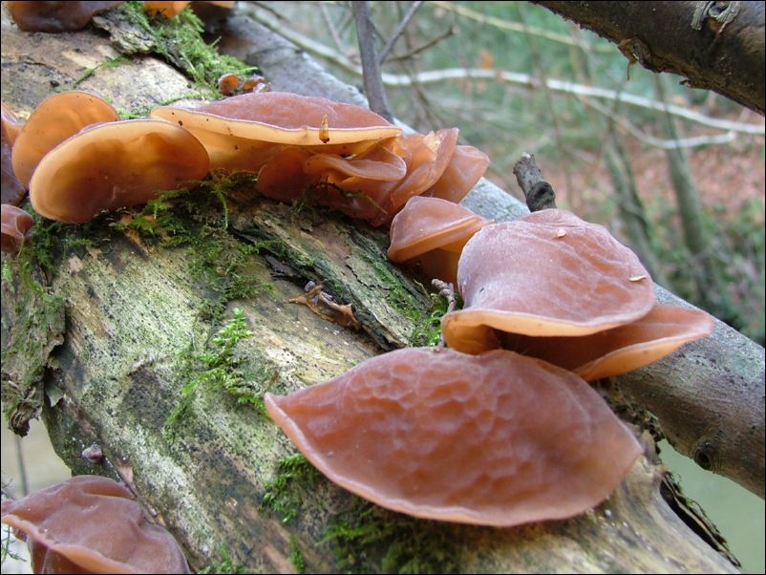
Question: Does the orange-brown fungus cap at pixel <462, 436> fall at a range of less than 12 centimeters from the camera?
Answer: Nope.

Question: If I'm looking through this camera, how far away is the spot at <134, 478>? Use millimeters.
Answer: 199 millimeters.

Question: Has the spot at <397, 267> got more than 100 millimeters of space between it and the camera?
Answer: Yep.

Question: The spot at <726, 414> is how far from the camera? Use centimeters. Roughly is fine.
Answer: 21 centimeters.

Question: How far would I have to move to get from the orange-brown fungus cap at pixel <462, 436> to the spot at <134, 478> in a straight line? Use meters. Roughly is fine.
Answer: 0.07 meters.

